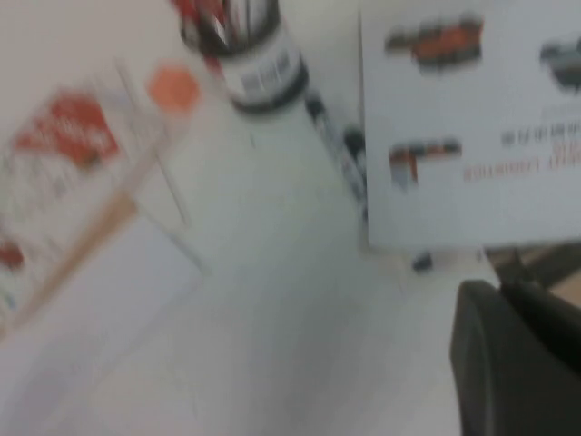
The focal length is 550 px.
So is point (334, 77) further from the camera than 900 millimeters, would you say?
no
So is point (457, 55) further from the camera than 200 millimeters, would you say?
yes
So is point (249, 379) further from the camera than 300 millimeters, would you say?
yes
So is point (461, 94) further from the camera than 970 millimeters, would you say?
no
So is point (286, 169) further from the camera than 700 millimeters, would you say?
no
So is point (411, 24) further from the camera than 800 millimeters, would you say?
no
